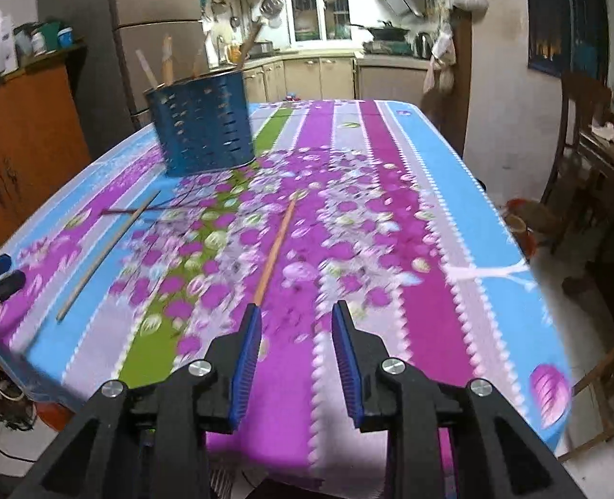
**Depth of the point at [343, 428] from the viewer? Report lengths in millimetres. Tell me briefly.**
143 mm.

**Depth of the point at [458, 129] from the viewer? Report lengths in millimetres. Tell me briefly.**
1386 mm.

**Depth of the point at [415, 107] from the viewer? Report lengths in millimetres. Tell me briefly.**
641 mm.

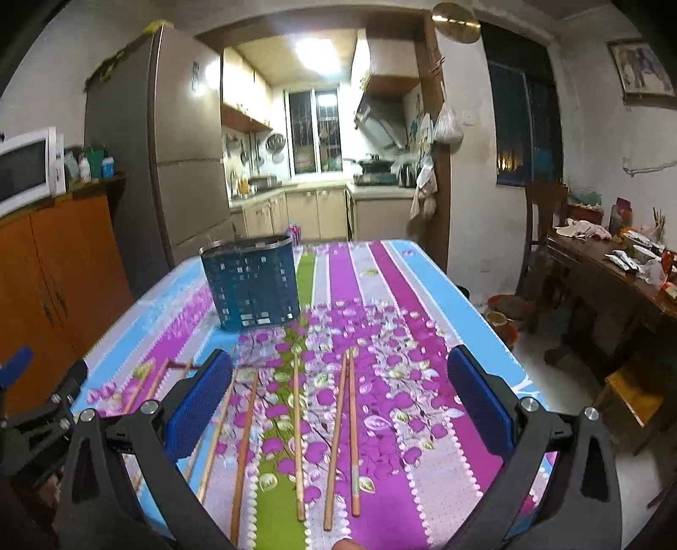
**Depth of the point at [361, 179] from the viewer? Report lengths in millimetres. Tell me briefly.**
2214 mm.

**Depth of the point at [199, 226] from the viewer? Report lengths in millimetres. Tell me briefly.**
1071 mm.

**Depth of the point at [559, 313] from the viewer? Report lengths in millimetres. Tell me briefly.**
1444 mm.

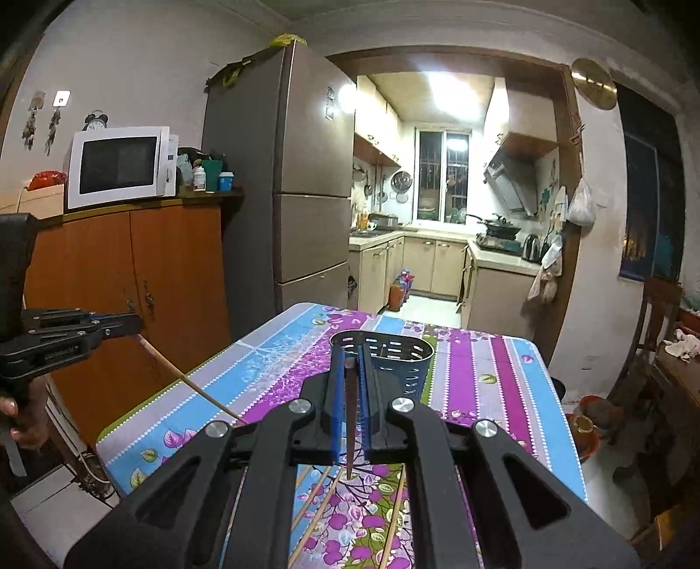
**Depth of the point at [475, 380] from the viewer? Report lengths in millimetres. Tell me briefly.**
517 mm.

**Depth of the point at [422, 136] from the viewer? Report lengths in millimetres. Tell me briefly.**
3210 mm.

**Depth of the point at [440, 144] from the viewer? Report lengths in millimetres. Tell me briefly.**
3168 mm.

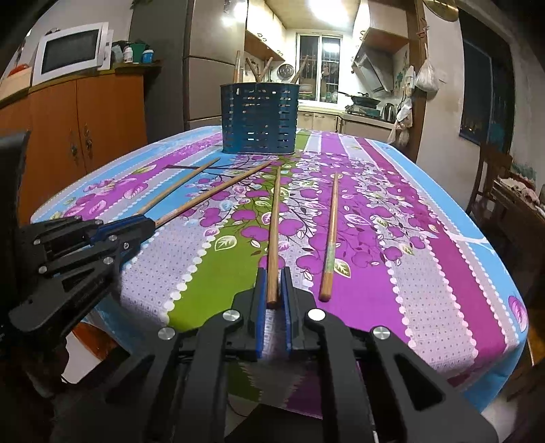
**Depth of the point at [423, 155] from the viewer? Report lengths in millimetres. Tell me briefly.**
1194 mm.

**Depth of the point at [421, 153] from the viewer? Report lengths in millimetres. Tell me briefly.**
1193 mm.

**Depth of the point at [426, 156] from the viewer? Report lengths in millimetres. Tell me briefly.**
1192 mm.

